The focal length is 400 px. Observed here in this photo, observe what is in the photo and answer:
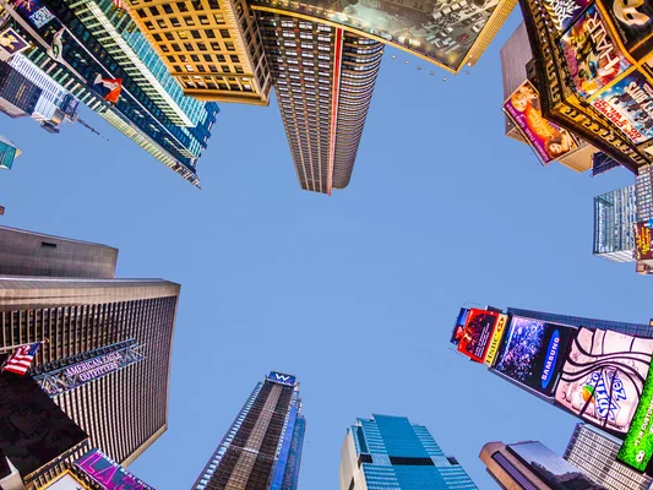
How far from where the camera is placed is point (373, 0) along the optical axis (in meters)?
42.3

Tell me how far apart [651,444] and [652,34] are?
105ft

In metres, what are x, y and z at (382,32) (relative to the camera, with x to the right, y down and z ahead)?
(6.28, -23.60, 43.90)

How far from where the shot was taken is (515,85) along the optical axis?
223 feet

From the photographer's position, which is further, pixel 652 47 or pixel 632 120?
pixel 632 120

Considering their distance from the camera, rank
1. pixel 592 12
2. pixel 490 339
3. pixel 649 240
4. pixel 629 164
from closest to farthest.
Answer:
pixel 592 12 < pixel 629 164 < pixel 649 240 < pixel 490 339

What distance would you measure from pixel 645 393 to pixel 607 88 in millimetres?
27137

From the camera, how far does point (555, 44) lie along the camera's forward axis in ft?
125

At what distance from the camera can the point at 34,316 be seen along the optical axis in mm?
80173

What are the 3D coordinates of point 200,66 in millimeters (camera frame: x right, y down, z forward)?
(-21741, -30781, 68620)

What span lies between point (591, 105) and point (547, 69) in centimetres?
988

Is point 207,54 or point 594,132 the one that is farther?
point 207,54

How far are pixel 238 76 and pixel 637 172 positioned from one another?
61.7 meters

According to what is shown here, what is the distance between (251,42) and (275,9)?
48.4 ft

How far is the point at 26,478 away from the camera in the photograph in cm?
1934

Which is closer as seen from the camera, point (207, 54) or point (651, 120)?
point (651, 120)

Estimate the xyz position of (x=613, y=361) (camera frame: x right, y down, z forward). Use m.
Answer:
(30.89, 12.59, 42.31)

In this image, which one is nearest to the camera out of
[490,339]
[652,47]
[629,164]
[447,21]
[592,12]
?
[652,47]

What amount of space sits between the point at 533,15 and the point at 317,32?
46.8 meters

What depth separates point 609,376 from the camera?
138ft

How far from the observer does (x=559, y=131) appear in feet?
207

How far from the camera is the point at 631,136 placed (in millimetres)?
36490

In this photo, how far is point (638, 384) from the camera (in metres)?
38.4
